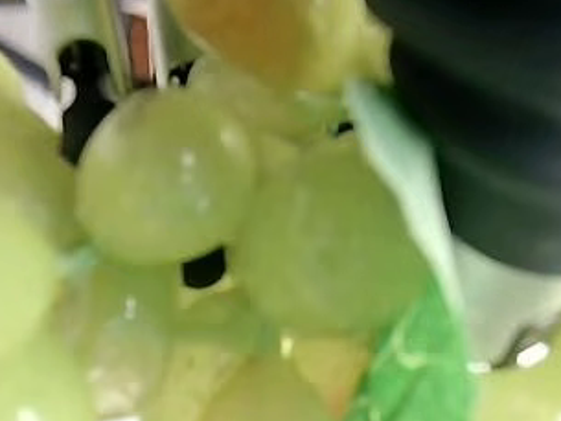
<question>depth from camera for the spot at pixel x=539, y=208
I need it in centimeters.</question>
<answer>7.1</answer>
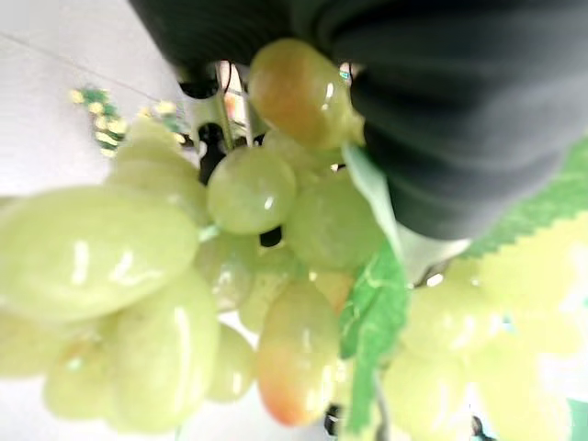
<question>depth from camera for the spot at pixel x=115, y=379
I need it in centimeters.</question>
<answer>7.4</answer>
